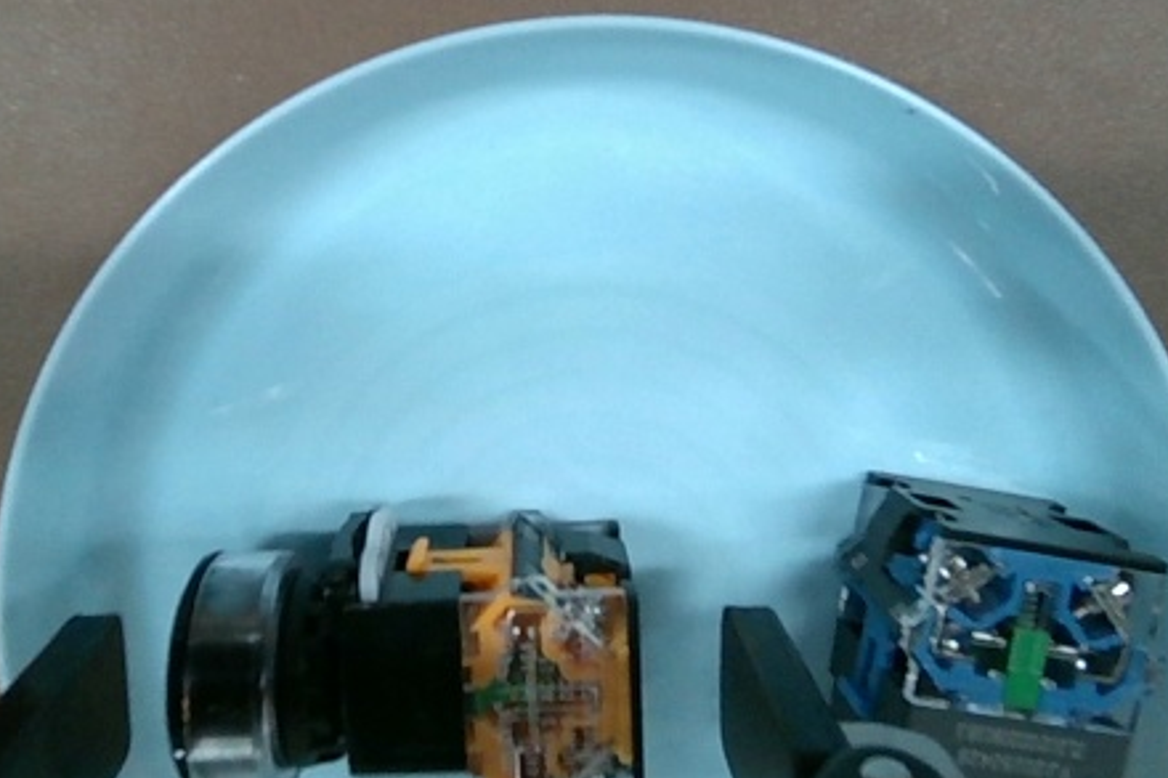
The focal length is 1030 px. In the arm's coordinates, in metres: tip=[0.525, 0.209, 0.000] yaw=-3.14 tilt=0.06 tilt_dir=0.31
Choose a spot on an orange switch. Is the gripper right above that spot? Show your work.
Orange switch: at (436, 662)
Going straight down, the gripper lands at: (429, 634)
Gap right in the picture ≈ 0.004 m
Gap up in the picture ≈ 0.007 m, ignoring height (the point only appears below the landing spot because of the viewpoint)
Picture right, in the arm's axes = (cos(yaw), sin(yaw)) = (cos(-3.14), sin(-3.14)) = (-1.000, -0.002)
Picture up, in the arm's axes = (-sin(yaw), cos(yaw)) = (0.002, -1.000)
Move = gap right * picture right + gap up * picture up = 0.004 * (-1.000, -0.002) + 0.007 * (0.002, -1.000) = (-0.004, -0.007) m
New position = tip + move = (0.525, 0.209) + (-0.004, -0.007) = (0.521, 0.202) m
Distance to move = sqrt((-0.004)^2 + (-0.007)^2) = 0.008 m
Lined up (within 0.02 m)? 0.008 < 0.02, so yes
